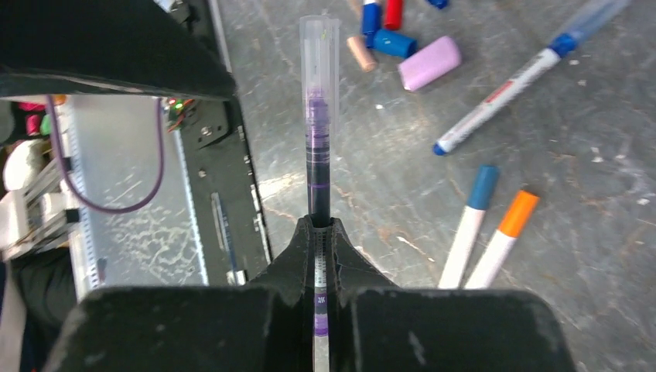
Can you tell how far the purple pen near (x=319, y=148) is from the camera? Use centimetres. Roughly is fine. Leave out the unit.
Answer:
13
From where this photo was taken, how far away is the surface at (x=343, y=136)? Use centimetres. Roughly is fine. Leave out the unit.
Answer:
30
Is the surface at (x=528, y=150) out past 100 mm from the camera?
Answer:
Yes
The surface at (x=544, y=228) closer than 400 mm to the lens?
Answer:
Yes
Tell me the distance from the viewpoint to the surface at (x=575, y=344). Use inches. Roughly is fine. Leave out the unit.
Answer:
8
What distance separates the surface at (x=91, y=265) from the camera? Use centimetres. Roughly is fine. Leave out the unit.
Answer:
64
